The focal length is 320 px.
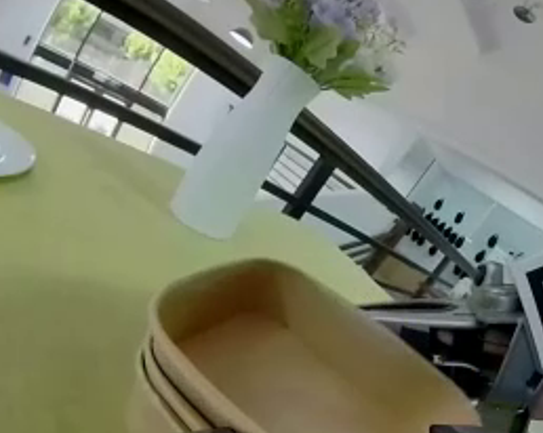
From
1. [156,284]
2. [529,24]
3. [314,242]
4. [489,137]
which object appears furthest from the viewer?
[489,137]

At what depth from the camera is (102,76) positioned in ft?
15.823

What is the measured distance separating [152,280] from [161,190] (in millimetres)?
229

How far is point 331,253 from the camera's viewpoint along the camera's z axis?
770mm

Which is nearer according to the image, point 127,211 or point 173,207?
point 127,211

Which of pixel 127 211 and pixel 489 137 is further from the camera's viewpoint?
pixel 489 137

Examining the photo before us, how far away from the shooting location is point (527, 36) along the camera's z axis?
8.919 ft

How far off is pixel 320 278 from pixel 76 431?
44.9cm

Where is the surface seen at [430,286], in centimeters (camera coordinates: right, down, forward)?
(108.4, 46.8, 195.0)

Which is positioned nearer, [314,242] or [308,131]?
[314,242]

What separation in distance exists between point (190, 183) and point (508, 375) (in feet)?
1.270

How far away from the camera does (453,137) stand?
382.1 centimetres

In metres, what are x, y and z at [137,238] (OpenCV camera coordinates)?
(-0.132, 0.019, 0.312)

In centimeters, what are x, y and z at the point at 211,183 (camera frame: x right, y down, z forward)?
(-7.5, -4.1, 40.4)

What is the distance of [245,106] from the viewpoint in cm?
39.8

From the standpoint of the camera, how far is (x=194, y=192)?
40.8 cm

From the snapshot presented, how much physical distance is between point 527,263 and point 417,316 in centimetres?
7.8

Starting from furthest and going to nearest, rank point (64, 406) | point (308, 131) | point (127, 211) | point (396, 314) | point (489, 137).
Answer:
point (489, 137)
point (308, 131)
point (127, 211)
point (396, 314)
point (64, 406)

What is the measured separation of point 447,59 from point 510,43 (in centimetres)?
112.2

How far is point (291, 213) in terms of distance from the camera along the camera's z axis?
101.9 cm

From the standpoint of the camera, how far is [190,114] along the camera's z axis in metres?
5.355

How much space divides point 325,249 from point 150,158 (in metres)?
0.436

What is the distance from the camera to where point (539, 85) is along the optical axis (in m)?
3.036
